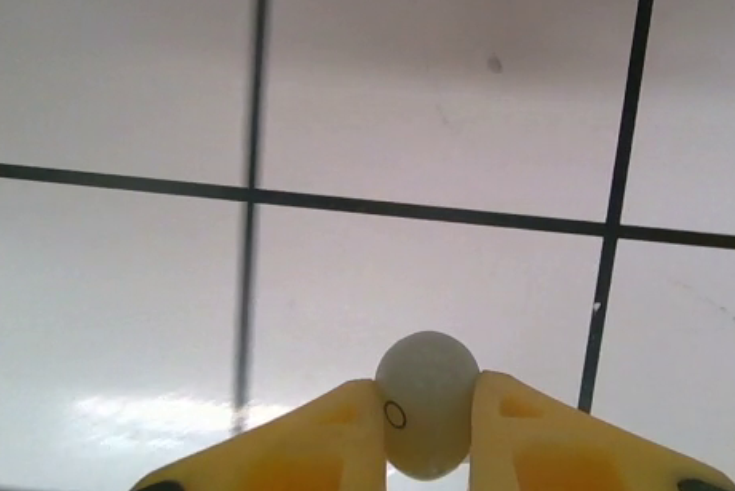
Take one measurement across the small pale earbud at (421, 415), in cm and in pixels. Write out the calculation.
Real size: about 2.0 cm
Endpoints: (414, 477), (432, 331)
Size in pixels = sqrt((432 - 414)^2 + (477 - 331)^2) = 147 px
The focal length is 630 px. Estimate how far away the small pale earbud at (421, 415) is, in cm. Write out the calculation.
Depth = focal length * real size / size in pixels = 630 * 2.0 / 147 = 8.6 cm
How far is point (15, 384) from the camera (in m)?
0.184
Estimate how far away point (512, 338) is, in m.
0.179
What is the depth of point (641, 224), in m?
0.173
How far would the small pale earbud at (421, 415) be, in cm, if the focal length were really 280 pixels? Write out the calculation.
Depth = focal length * real size / size in pixels = 280 * 2.0 / 147 = 3.8 cm
